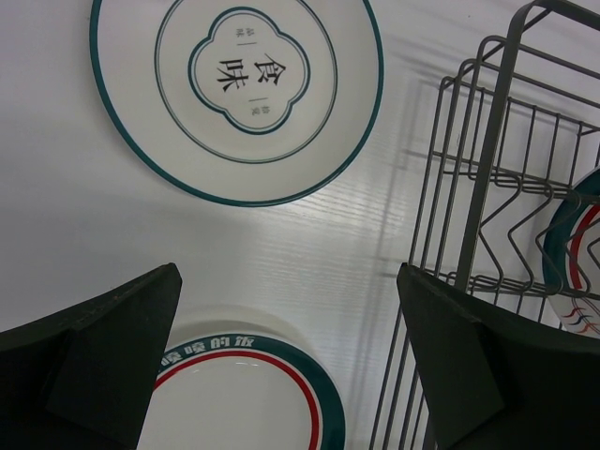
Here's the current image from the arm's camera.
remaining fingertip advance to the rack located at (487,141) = 9.5 cm
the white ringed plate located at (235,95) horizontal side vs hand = Left
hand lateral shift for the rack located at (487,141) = 11.7 cm right
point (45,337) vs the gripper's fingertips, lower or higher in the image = Lower
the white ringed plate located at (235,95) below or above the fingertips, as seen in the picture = Above
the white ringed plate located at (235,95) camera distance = 26.6 cm
